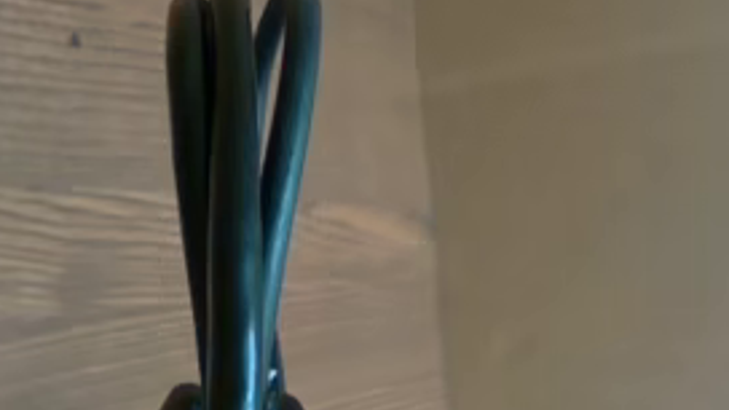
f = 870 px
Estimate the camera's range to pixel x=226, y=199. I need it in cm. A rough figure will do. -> Around 8 centimeters.
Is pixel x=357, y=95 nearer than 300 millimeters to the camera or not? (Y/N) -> N.
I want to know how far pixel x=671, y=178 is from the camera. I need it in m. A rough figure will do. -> Around 0.86 meters.
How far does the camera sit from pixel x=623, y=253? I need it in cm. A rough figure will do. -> Around 88 centimeters.
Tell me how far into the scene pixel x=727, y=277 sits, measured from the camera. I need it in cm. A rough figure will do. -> Around 84 centimeters.
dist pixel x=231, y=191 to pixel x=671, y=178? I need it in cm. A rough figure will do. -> Around 83 centimeters.
